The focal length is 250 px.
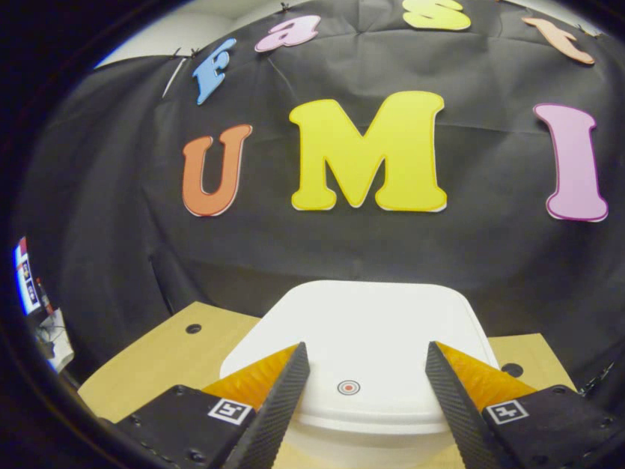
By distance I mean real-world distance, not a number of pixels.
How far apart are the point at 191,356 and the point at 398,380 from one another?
61.4cm

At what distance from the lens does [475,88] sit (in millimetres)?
328

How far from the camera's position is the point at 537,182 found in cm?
29.5

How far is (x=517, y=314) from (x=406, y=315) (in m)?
0.439

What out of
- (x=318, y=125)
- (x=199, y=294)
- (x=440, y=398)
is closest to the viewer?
(x=440, y=398)

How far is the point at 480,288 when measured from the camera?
40.1cm

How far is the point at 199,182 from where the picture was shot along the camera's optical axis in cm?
69.9

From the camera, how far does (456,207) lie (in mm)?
406

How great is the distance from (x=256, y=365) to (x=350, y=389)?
0.198 ft

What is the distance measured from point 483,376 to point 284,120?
65.2 cm

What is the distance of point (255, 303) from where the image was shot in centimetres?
69.7

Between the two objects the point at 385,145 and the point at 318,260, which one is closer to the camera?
the point at 385,145

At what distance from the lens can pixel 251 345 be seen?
17.4 cm

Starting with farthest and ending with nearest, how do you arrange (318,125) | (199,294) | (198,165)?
(199,294), (198,165), (318,125)

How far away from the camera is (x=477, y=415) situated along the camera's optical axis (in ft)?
0.156

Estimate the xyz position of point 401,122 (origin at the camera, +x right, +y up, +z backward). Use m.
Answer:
(0.166, 0.269, -0.422)

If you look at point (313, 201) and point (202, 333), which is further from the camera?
point (202, 333)

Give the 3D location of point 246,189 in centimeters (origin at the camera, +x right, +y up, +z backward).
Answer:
(-18.5, 13.9, -63.0)

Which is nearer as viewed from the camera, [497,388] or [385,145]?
[497,388]

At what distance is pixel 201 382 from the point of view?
41.1 centimetres

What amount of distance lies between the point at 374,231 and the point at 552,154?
17.31 inches

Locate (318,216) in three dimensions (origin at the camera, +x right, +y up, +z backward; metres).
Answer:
(0.013, 0.048, -0.555)

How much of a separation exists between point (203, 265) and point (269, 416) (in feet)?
2.507
